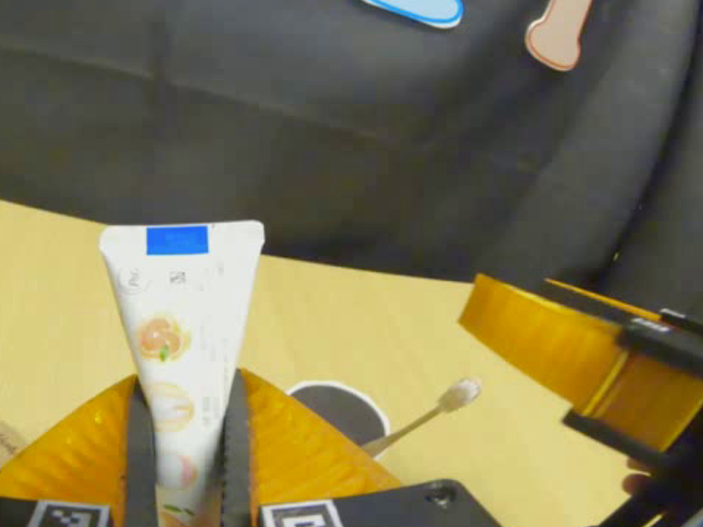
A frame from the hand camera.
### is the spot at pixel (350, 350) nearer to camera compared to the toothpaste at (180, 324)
no

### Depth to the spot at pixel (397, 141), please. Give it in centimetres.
73.7 cm

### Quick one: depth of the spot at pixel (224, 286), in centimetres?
11.2 cm

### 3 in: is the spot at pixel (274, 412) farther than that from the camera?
yes

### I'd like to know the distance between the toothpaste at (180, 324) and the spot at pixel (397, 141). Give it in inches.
26.8 in

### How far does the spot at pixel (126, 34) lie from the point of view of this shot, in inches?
19.7 in

